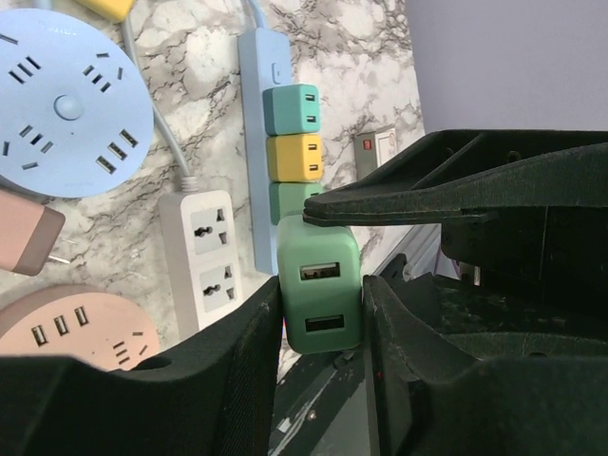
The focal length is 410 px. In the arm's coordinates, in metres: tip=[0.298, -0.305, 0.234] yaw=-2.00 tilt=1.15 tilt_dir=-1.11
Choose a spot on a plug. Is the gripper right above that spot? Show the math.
Plug: pixel (319, 285)
Going straight down, the gripper lands at: (66, 244)
Error right in the image ≈ -0.016 m, ignoring height (the point only appears right of the landing spot because of the viewpoint)
Error up in the image ≈ 0.004 m
Image right, in the arm's axes = (cos(yaw), sin(yaw)) = (cos(-2.00), sin(-2.00)) = (-0.416, -0.909)
Image up, in the arm's axes = (-sin(yaw), cos(yaw)) = (0.909, -0.416)
Move = error right * image right + error up * image up = -0.016 * (-0.416, -0.909) + 0.004 * (0.909, -0.416) = (0.010, 0.013) m
New position = tip + move = (0.298, -0.305) + (0.010, 0.013) = (0.308, -0.292) m
Distance to move = sqrt(0.010^2 + 0.013^2) = 0.016 m
Lined up (within 0.02 m)? 0.016 < 0.02, so yes
